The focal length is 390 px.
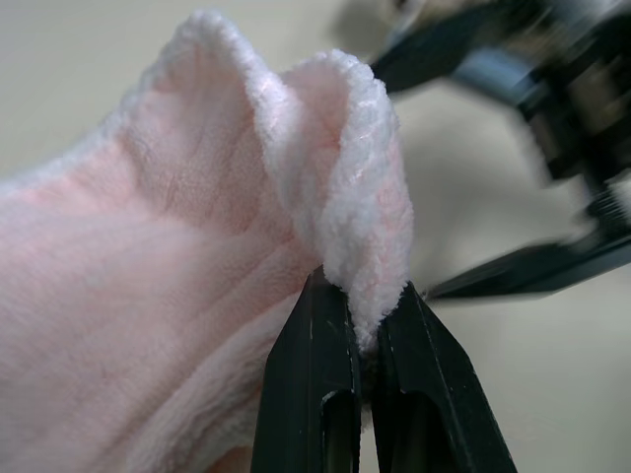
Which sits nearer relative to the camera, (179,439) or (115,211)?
(179,439)

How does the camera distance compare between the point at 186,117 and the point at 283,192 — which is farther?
the point at 186,117

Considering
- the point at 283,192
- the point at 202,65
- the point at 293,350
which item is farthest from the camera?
the point at 202,65

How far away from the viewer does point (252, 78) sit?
4.03 inches

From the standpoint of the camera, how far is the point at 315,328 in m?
0.064

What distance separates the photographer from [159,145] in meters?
0.140

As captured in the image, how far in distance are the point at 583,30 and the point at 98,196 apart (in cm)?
17.7

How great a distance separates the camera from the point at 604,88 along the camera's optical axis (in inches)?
4.91

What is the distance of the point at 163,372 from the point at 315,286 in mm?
51

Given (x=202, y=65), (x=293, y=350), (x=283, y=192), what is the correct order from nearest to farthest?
(x=293, y=350) < (x=283, y=192) < (x=202, y=65)

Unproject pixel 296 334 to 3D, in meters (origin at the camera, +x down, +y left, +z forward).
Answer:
(0.016, 0.003, 0.064)

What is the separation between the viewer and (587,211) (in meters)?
0.137

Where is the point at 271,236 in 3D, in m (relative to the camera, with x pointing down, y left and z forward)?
(0.000, 0.013, 0.118)

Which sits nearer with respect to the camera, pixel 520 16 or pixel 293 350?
pixel 293 350

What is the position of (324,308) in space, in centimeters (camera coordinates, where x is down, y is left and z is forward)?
(1.2, -0.2, 6.6)

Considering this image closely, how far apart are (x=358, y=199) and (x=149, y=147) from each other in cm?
10.5

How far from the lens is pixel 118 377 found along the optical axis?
0.313 ft

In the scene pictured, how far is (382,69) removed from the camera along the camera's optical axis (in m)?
0.130

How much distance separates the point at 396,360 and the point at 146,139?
0.123 meters

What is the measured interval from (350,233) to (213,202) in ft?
0.254

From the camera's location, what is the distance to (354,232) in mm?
67

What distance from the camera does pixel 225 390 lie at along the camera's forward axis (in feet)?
0.223

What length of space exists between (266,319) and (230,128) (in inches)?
2.73
